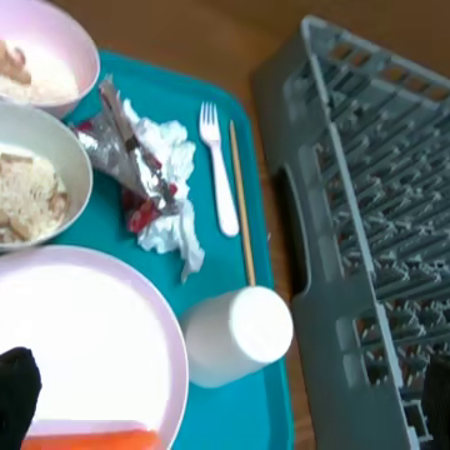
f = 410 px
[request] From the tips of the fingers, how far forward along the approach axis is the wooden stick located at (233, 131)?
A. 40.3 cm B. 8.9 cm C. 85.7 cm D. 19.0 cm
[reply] A. 40.3 cm
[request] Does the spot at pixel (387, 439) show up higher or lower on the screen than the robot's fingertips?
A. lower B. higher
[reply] A. lower
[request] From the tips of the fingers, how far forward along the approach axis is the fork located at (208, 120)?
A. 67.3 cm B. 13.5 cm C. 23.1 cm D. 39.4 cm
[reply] D. 39.4 cm
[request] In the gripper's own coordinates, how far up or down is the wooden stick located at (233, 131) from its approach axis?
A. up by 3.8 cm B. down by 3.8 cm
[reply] B. down by 3.8 cm
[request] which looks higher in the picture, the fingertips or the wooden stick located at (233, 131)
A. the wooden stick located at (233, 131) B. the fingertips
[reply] A. the wooden stick located at (233, 131)
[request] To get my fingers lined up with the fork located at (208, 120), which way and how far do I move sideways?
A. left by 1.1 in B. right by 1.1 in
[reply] A. left by 1.1 in
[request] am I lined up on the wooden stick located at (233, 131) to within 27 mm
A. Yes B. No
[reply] B. No
